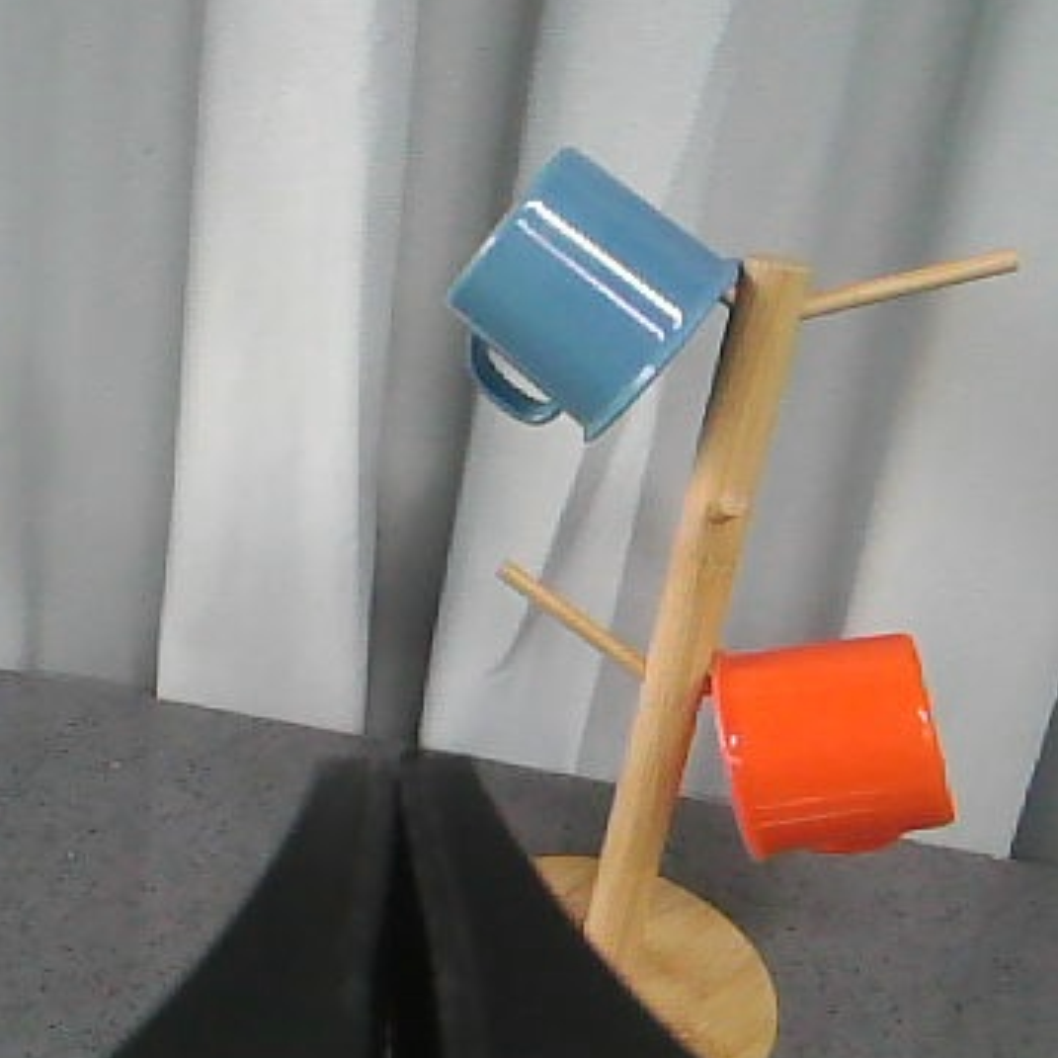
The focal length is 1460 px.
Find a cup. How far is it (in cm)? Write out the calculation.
Pixel: (588, 291)
Edges: (491, 238), (658, 365)
Size in pixels = sqrt((658 - 491)**2 + (365 - 238)**2) = 210 px
Real size ~ 6.4 cm
Depth = focal length * real size / size in pixels = 1460 * 6.4 / 210 = 44.5 cm
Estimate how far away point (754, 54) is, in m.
0.561
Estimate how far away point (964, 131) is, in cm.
57.4
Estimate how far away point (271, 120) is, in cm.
59.2
